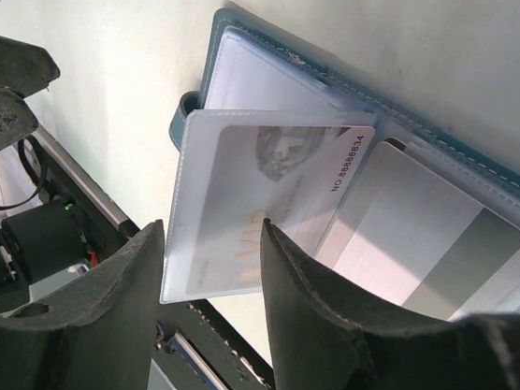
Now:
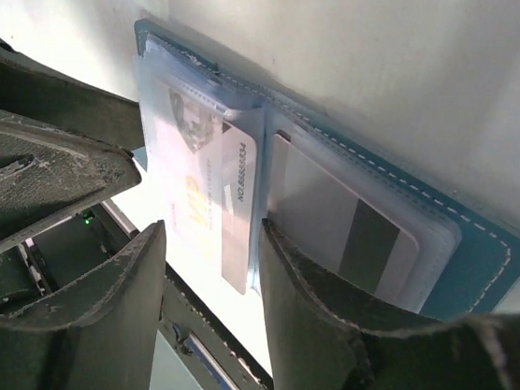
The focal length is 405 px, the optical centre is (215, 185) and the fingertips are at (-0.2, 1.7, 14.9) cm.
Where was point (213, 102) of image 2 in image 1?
[325, 98]
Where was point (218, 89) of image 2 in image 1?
[328, 89]
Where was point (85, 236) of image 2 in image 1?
[65, 223]
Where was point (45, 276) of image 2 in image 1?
[18, 261]
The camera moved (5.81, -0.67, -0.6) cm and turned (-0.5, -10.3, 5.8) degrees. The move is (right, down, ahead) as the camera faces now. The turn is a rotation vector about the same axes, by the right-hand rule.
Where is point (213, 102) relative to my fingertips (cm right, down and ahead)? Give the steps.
Match in image 1: (325, 98)
Lens distortion: small
Without the rotation = (325, 98) rotated by (0.5, 10.3, -5.8) degrees = (398, 73)
Disparity in x = 398 - 213 = 185 px
Pixels from centre = 398 - 215 = 183 px
Depth = (focal length * move right - pixels from centre * move ahead) / disparity = (405 * 5.81 - 183 * (-0.6)) / 185 = (2353.05 - (-109.8)) / 185 = 2462.85 / 185 = 13.3 cm
Right of the camera = (x - centre x) * depth / focal length = (213 - 215) * 13.3 / 405 = -0.1 cm
Down from the camera = (y - centre y) * depth / focal length = (102 - 185) * 13.3 / 405 = -2.7 cm
Offset = (right, down, depth) - fingertips = (-0.1, -2.7, 13.3) - (-0.2, 1.7, 14.9) = (0.1, -4.4, -1.6) cm
Between the fingers? no
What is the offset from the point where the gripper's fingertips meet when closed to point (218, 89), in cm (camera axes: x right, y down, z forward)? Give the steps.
Match in image 1: (328, 89)
Lens distortion: small
Without the rotation = (328, 89) rotated by (0.5, 10.3, -5.8) degrees = (400, 63)
Disparity in x = 400 - 218 = 182 px
Pixels from centre = 400 - 215 = 185 px
Depth = (focal length * move right - pixels from centre * move ahead) / disparity = (405 * 5.81 - 185 * (-0.6)) / 182 = (2353.05 - (-111)) / 182 = 2464.05 / 182 = 13.5 cm
Right of the camera = (x - centre x) * depth / focal length = (218 - 215) * 13.5 / 405 = 0.1 cm
Down from the camera = (y - centre y) * depth / focal length = (89 - 185) * 13.5 / 405 = -3.2 cm
Offset = (right, down, depth) - fingertips = (0.1, -3.2, 13.5) - (-0.2, 1.7, 14.9) = (0.3, -4.9, -1.4) cm
Between the fingers? no
